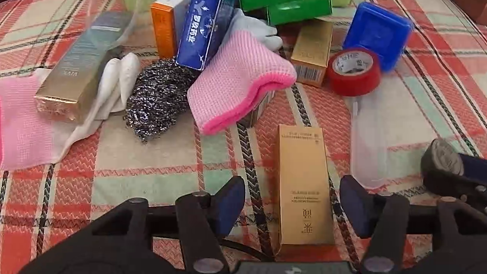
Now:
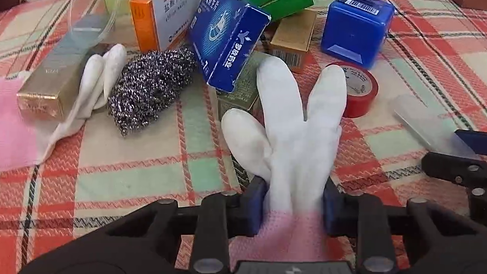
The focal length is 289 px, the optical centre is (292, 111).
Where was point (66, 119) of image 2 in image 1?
[84, 122]
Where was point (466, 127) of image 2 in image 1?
[471, 151]
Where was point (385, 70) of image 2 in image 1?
[398, 88]
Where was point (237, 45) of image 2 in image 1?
moved
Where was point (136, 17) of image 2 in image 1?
[156, 22]
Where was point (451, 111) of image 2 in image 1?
[457, 134]
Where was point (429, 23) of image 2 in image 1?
[444, 39]
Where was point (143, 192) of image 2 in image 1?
[158, 199]
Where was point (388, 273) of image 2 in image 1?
on the gripper
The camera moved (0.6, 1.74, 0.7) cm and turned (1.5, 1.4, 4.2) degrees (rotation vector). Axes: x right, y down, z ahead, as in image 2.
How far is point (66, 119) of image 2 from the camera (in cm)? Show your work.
Match in image 1: (84, 122)
Lens distortion: too large to triangulate
Depth ≈ 15.4 cm
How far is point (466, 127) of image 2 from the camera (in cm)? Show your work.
Match in image 1: (471, 151)
Lens distortion: too large to triangulate
Depth ≈ 23.3 cm
